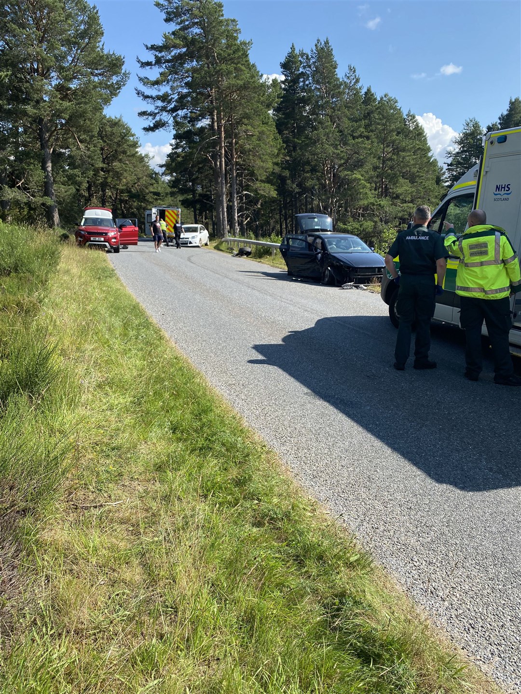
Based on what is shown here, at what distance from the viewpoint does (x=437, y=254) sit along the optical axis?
647cm

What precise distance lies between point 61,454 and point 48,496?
37 centimetres

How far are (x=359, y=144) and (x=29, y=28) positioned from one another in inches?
1065

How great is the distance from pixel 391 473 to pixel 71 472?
2.32 m

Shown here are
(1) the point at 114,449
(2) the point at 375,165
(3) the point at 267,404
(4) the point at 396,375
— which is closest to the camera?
(1) the point at 114,449

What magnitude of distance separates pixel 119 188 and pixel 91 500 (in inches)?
2804

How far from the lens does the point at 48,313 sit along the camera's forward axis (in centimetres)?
615

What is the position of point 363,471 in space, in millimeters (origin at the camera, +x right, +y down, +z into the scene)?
(795, 967, 3893)

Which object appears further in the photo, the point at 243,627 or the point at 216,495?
the point at 216,495

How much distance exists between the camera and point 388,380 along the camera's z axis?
6125 mm

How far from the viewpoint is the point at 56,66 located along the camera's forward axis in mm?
31047

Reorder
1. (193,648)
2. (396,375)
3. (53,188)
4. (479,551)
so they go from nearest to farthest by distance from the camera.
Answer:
1. (193,648)
2. (479,551)
3. (396,375)
4. (53,188)

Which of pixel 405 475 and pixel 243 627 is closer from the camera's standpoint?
pixel 243 627

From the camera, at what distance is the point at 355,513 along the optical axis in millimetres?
3338

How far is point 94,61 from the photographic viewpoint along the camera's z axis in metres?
32.2

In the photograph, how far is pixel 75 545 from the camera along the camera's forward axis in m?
2.42

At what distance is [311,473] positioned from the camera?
384 cm

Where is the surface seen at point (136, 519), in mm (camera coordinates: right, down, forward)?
(-689, 962, 2795)

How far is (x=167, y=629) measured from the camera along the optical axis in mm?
2020

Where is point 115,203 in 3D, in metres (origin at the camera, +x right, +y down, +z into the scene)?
(-21.34, -21.20, 73.94)

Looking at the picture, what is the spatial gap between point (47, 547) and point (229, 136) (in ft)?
139

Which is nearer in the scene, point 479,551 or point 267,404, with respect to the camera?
point 479,551

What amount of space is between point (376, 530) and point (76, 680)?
196 centimetres
